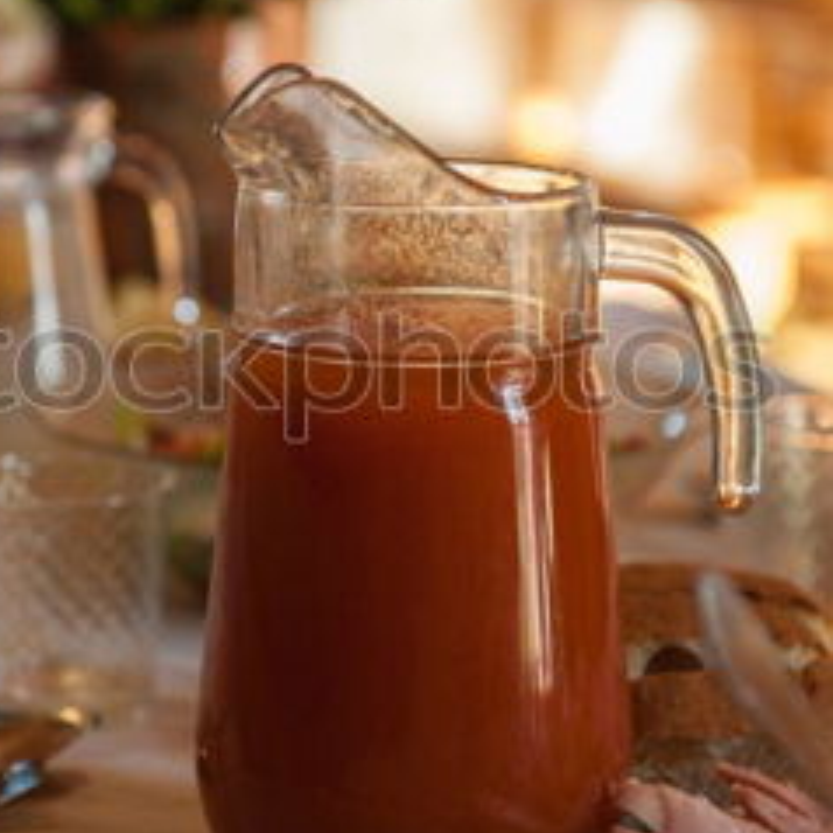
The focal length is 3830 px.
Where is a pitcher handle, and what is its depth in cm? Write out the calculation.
Position in the image: (712, 327)
Edges: (649, 211), (757, 491)
Apparent size = sqrt((757 - 649)**2 + (491 - 211)**2) = 300 px
Actual size ~ 8.5 cm
Depth = focal length * actual size / apparent size = 3830 * 8.5 / 300 = 108.5 cm
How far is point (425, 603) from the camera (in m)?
1.055
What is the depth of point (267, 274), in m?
1.085
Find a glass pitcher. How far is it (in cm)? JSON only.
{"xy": [425, 519], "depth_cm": 105.4}
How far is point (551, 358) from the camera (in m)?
1.070
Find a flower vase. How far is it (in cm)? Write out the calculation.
Position in the image: (173, 120)
Edges: (141, 26), (211, 302)
Apparent size = sqrt((211 - 141)**2 + (302 - 26)**2) = 285 px
Actual size ~ 14.3 cm
Depth = focal length * actual size / apparent size = 3830 * 14.3 / 285 = 192.2 cm
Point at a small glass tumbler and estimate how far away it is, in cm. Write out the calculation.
Position in the image: (54, 582)
Edges: (50, 456), (57, 712)
Apparent size = sqrt((57 - 50)**2 + (712 - 456)**2) = 256 px
Actual size ~ 8.8 cm
Depth = focal length * actual size / apparent size = 3830 * 8.8 / 256 = 131.7 cm
